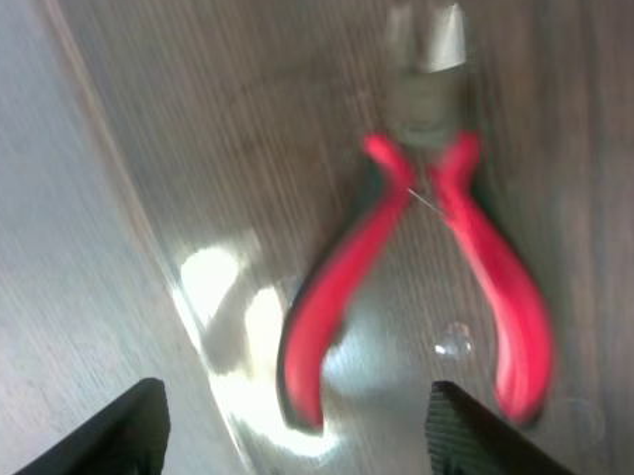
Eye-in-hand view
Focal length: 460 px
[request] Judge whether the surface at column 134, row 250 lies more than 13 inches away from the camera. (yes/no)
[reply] No.
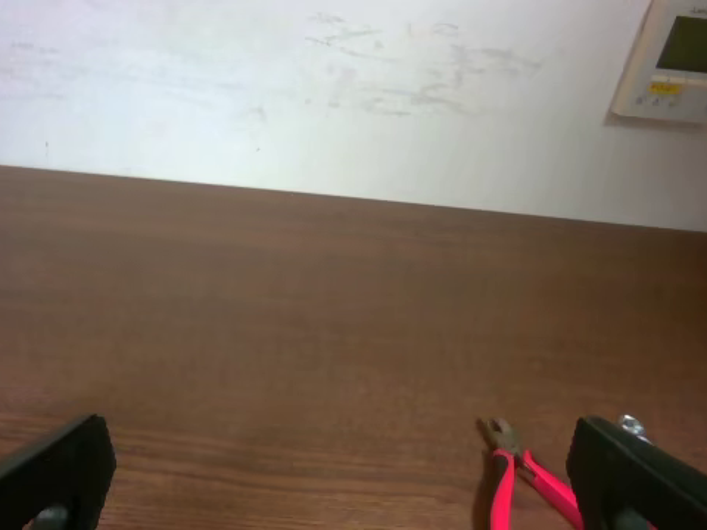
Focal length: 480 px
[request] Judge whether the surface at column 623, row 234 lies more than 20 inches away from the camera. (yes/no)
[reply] Yes.
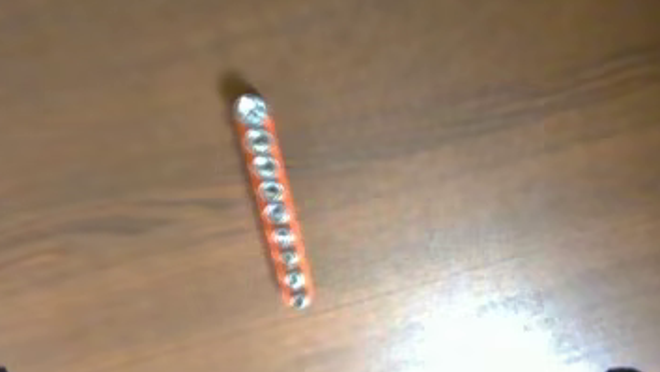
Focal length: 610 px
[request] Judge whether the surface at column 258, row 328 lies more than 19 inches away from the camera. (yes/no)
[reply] No.
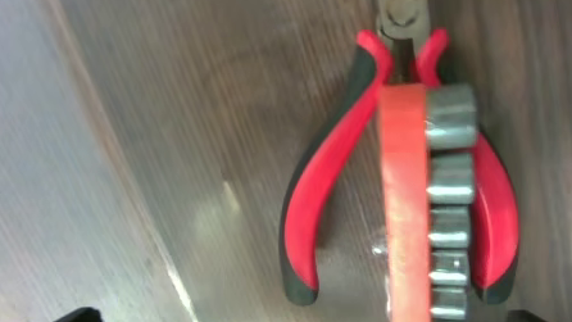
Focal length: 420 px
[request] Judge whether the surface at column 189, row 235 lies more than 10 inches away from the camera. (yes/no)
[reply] No.
